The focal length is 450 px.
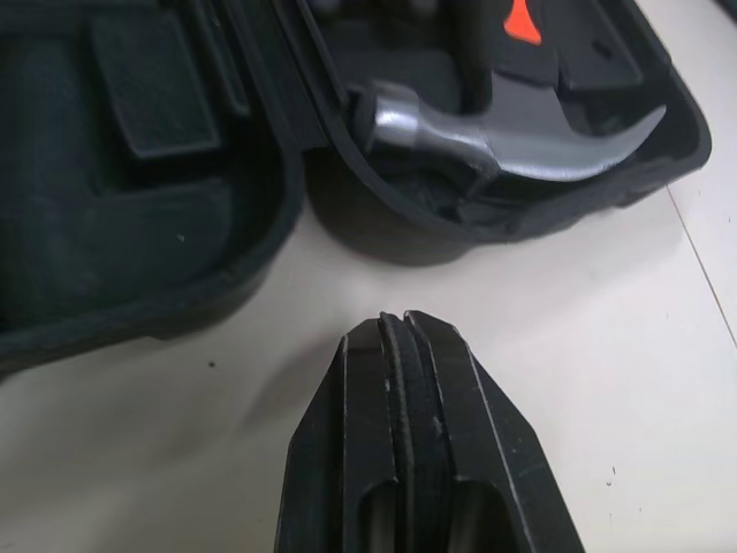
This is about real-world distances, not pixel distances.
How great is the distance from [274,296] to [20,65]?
0.077 metres

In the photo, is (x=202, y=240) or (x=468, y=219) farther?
(x=468, y=219)

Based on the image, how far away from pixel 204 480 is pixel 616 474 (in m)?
0.109

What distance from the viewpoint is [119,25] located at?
0.352 ft

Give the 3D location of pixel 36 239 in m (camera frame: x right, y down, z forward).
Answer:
(-0.068, -0.008, 0.091)

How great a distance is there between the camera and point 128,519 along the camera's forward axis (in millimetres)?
86

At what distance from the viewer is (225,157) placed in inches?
4.15

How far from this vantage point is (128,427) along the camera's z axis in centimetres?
9.1

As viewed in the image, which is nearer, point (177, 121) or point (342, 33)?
point (177, 121)

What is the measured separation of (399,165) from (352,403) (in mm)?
74

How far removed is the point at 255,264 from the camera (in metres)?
0.086

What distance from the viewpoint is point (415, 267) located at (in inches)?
5.06

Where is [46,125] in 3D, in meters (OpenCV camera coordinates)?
(-0.072, -0.034, 0.099)

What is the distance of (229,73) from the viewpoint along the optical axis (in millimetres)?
106

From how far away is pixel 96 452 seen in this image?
0.289 ft

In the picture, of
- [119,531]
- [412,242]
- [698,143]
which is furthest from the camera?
[698,143]

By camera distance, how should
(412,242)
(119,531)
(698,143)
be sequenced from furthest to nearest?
1. (698,143)
2. (412,242)
3. (119,531)

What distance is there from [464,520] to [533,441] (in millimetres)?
15

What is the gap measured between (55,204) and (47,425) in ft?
0.148

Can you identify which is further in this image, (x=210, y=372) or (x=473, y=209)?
(x=473, y=209)

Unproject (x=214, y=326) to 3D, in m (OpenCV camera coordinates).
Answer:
(-0.036, 0.011, 0.105)

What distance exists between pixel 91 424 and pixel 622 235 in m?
0.173

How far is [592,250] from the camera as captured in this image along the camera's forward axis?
156 mm
